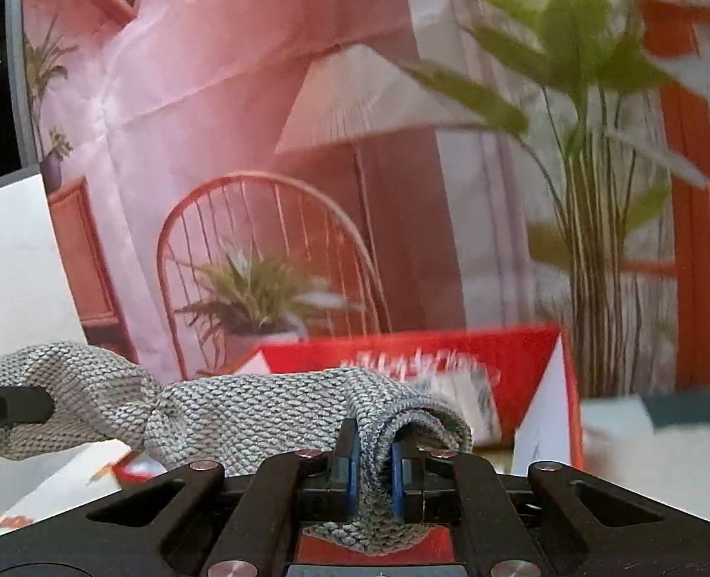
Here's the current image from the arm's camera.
Can you tell if pixel 130,93 is more than 61 inches away from the camera?
Options: Yes | No
No
So how far away from us is pixel 558,74 in this picture?
Options: 10.0 inches | 19.4 inches
19.4 inches
Range to pixel 295,98?
Options: 8.7 inches | 14.7 inches | 24.7 inches
24.7 inches
